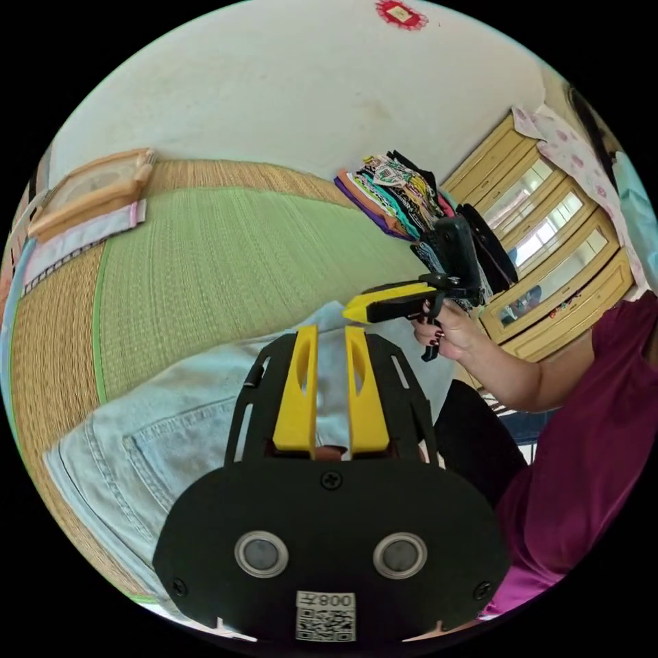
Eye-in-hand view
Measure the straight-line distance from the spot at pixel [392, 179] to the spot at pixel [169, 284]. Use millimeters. 1093
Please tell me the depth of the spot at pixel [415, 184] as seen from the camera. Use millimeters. 736
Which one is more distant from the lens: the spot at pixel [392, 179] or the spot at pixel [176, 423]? spot at pixel [392, 179]
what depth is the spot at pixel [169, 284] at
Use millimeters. 268
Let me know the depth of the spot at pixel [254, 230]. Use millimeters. 447
